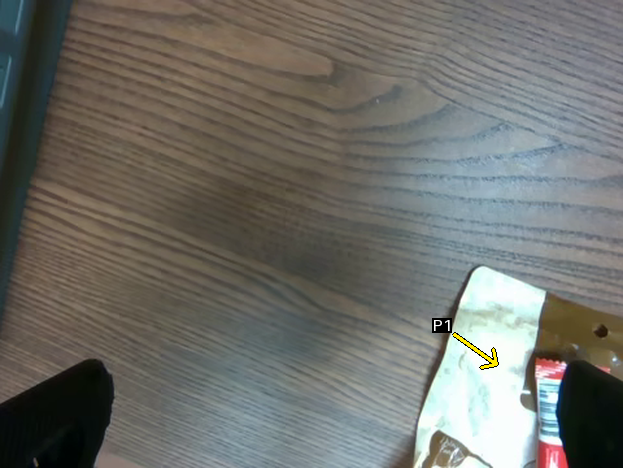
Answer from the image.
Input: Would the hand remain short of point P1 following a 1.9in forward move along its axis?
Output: yep
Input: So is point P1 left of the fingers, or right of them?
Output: right
